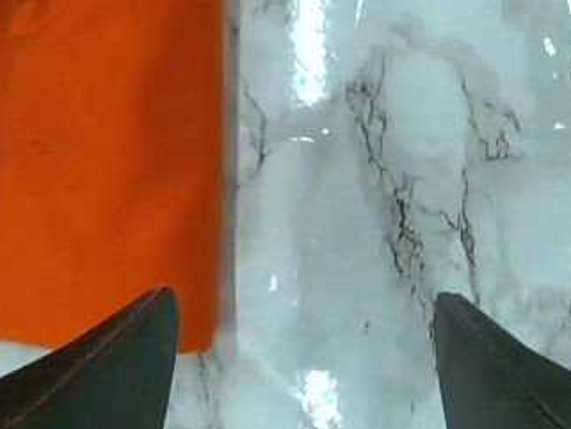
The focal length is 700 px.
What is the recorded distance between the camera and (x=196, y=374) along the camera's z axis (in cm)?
24.1

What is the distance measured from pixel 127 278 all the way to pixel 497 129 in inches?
4.93

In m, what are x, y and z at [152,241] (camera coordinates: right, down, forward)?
(-0.040, 0.008, 0.213)

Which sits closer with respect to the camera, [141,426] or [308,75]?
[141,426]

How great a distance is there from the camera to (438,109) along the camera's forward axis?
0.737 ft

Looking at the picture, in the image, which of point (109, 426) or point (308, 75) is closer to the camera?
point (109, 426)

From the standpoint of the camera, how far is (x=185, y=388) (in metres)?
0.242

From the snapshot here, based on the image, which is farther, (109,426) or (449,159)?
(449,159)

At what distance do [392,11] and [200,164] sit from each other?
81mm

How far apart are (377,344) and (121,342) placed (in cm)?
12.9

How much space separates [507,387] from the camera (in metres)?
0.090

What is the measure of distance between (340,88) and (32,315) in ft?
0.400

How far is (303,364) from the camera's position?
23.3cm

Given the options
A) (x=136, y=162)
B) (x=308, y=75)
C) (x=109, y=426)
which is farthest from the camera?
(x=308, y=75)

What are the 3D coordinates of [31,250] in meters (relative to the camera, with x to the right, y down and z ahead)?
(-0.078, 0.011, 0.220)

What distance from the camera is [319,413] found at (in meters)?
0.232

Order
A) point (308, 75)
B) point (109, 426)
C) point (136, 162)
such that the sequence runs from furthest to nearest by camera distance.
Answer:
1. point (308, 75)
2. point (136, 162)
3. point (109, 426)

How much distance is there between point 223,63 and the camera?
22.5 centimetres

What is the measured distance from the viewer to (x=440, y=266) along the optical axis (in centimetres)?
22.4

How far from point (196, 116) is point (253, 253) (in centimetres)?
5.1

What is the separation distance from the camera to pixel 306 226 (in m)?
0.234

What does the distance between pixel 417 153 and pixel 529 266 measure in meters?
0.051

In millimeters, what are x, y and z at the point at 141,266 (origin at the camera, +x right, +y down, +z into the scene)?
(-43, 16, 214)
